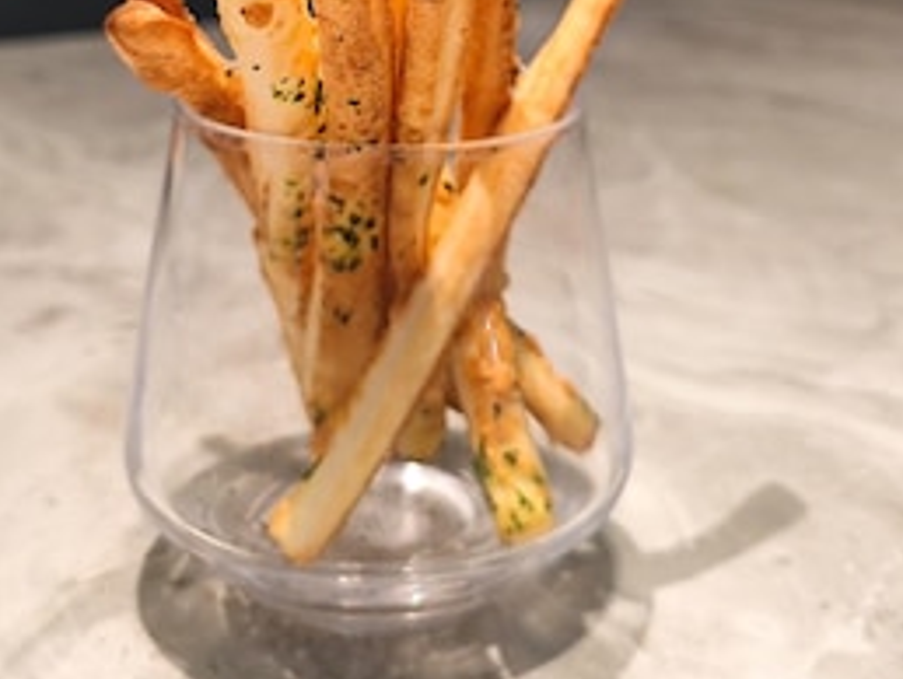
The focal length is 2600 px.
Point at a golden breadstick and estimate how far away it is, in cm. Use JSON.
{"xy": [495, 183], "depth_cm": 46.9}
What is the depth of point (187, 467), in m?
0.492
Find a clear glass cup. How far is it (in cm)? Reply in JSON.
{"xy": [264, 358], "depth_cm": 50.1}
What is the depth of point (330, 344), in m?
0.477
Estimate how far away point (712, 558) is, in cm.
53.8
